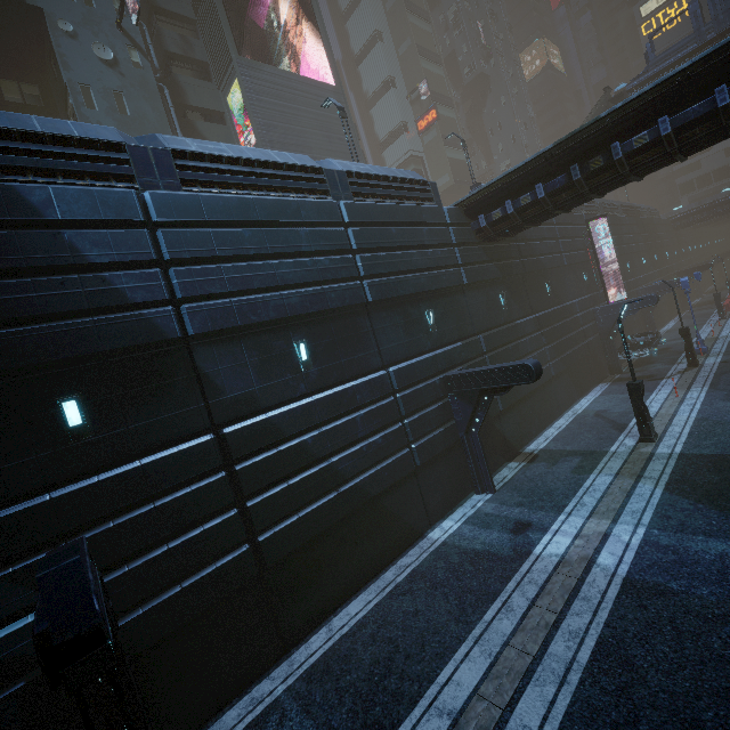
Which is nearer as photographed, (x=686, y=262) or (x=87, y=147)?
(x=87, y=147)

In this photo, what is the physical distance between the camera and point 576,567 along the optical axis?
30.3 ft

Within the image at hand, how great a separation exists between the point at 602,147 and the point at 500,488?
13151 millimetres

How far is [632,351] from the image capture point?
2548 centimetres

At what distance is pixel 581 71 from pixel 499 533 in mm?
103683

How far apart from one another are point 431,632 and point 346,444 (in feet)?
16.7

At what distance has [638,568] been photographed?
866cm

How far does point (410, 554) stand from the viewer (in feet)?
39.0

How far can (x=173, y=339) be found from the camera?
8531mm

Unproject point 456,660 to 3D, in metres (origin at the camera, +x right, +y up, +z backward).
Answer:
(1.93, -6.23, -7.69)

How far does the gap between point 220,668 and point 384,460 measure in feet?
21.7

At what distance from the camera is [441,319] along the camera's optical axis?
50.1 ft

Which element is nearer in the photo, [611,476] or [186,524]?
[186,524]

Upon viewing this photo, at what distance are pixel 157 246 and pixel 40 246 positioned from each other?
2210 mm

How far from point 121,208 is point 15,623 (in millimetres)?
8245

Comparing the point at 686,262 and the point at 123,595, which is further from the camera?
the point at 686,262

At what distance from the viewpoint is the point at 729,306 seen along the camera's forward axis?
36.7m

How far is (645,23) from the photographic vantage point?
74.4 meters

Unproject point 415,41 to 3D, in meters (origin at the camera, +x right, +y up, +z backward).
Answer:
(6.66, 42.41, -47.88)

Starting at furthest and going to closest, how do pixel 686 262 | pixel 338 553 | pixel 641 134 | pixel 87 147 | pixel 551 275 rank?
1. pixel 686 262
2. pixel 551 275
3. pixel 641 134
4. pixel 338 553
5. pixel 87 147

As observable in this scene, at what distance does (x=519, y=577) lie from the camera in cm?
948

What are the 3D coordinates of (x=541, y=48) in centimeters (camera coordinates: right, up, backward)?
(3591, 6450, -7438)

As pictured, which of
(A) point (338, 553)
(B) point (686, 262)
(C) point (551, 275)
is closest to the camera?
(A) point (338, 553)
